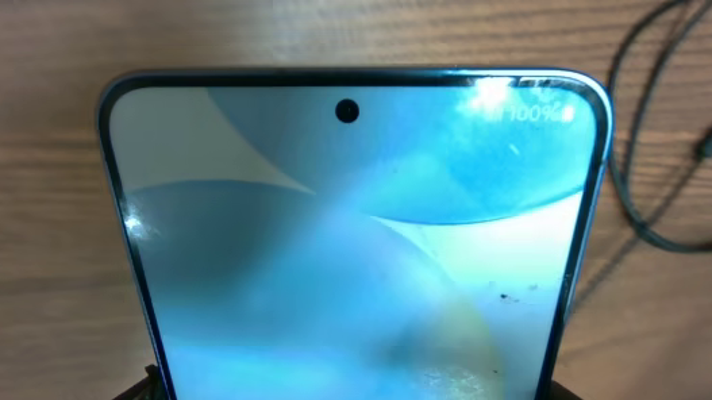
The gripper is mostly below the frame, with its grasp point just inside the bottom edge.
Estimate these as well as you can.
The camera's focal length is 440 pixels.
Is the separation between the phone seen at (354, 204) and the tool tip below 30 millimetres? No
